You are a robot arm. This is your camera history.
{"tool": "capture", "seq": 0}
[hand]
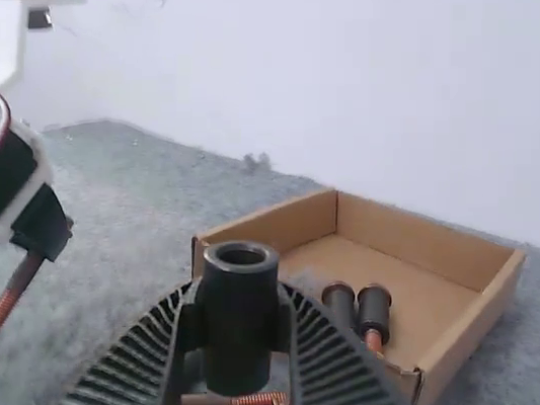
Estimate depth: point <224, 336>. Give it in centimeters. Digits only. 11.5
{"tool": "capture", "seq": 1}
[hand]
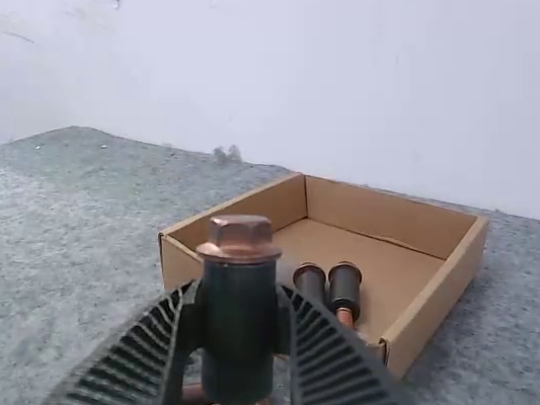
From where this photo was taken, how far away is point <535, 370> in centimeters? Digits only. 22.4
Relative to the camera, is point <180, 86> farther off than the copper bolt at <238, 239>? Yep.
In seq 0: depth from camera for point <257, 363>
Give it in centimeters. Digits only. 11.8
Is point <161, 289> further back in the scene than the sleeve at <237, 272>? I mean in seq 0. Yep.
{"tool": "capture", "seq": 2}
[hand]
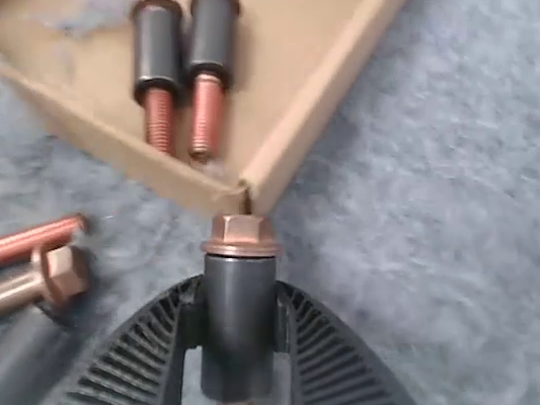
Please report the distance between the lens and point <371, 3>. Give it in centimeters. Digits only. 14.6
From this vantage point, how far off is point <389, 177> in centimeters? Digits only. 15.7
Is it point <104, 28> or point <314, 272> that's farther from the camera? point <104, 28>
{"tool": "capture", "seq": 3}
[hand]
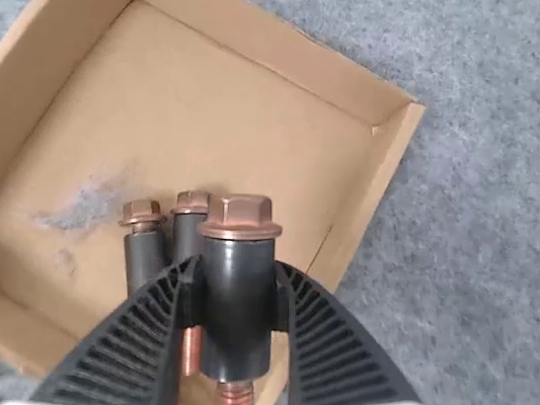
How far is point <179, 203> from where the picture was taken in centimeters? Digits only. 20.3
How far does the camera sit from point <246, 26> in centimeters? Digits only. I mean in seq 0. 49.4
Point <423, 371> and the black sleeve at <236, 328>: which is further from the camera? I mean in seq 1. point <423, 371>
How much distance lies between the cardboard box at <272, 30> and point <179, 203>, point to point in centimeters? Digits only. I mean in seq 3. 8.5
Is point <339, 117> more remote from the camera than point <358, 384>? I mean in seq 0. Yep.
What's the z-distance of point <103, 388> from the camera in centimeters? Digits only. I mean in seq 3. 8.0
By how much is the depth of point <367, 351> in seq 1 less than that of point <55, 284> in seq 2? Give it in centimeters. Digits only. 4.2
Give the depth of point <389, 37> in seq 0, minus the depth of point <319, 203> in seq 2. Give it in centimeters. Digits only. 26.0
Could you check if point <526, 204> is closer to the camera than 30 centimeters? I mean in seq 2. Yep.
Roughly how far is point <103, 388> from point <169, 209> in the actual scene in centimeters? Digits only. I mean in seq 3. 13.4
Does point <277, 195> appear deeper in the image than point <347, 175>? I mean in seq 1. Nope.
